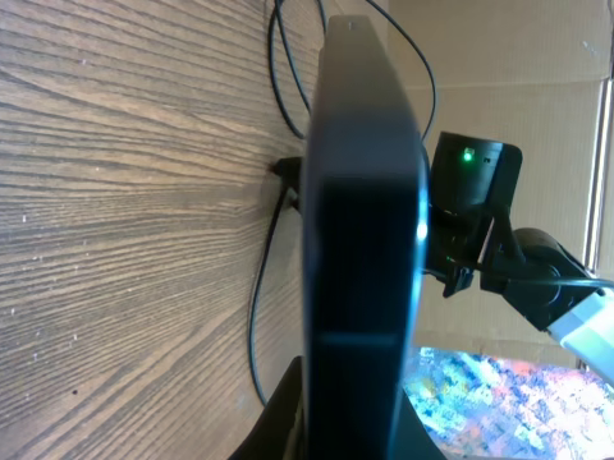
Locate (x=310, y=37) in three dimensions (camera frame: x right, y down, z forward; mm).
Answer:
(4, -236, 508)

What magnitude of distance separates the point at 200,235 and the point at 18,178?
0.464 feet

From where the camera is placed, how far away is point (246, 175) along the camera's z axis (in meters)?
0.386

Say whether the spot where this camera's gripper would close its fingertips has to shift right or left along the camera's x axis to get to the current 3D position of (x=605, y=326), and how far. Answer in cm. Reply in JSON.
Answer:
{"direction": "right", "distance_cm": 23.7}

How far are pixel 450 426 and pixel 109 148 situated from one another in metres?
1.025

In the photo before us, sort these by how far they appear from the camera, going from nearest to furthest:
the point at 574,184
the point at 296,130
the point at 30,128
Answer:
the point at 30,128 < the point at 296,130 < the point at 574,184

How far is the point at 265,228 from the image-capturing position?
16.69 inches

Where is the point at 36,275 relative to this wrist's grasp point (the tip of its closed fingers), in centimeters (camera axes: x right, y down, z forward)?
(-13.4, -1.2, 11.1)

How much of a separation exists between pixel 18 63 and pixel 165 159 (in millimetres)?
103

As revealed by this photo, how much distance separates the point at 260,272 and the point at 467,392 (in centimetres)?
77.7

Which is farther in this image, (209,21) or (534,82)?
(534,82)

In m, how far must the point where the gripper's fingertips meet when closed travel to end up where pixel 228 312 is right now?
0.285

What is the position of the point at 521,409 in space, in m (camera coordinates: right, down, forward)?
(0.494, 0.415, 0.931)

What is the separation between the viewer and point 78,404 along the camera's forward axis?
23.2 cm

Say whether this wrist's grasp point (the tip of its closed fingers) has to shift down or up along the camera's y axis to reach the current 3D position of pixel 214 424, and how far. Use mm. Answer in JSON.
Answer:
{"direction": "down", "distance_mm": 132}

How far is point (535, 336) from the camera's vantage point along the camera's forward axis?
34.90 inches

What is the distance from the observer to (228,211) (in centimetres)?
35.9

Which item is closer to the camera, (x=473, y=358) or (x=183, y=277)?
(x=183, y=277)

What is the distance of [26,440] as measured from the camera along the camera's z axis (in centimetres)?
20.6

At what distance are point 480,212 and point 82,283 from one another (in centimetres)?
28.8

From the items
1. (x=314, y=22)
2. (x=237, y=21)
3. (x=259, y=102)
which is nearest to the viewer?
(x=237, y=21)

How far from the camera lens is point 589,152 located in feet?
2.659

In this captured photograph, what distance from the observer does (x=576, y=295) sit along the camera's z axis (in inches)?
12.58

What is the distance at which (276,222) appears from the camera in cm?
44.7

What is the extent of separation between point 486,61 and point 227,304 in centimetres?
79.4

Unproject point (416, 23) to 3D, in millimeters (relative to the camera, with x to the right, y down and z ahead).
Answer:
(243, -460, 911)

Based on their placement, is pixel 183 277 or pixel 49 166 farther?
pixel 183 277
